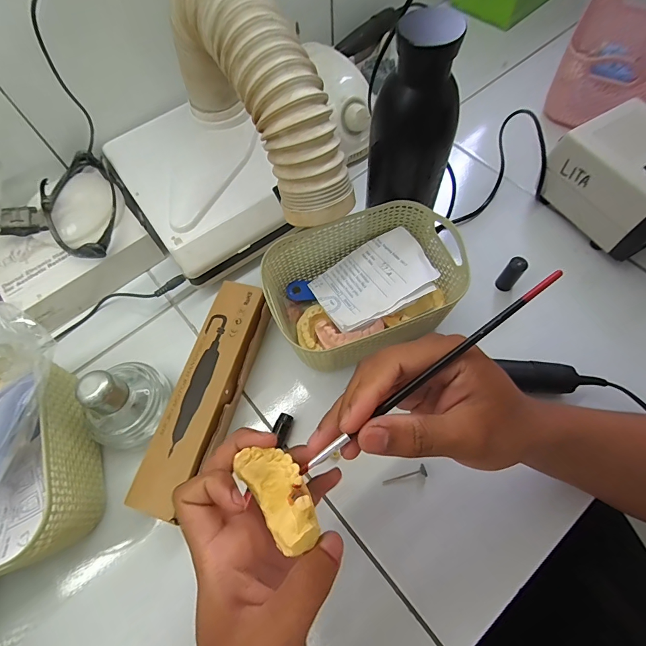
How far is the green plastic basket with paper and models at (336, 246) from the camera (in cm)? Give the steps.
Endpoints: (272, 316), (466, 251)
Physical size ≈ 19.4 cm
Size in the image = √((466 − 272)² + (316 − 251)²) = 205 px
Focal length ≈ 370 px
Depth = focal length × physical size / size in the image = 370 × 19.4 / 205 = 35.0 cm
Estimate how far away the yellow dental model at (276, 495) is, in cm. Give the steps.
Endpoints: (244, 448), (307, 552)
Physical size ≈ 7.3 cm
Size in the image = √((307 − 244)² + (552 − 448)²) = 122 px
Depth = focal length × physical size / size in the image = 370 × 7.3 / 122 = 22.1 cm
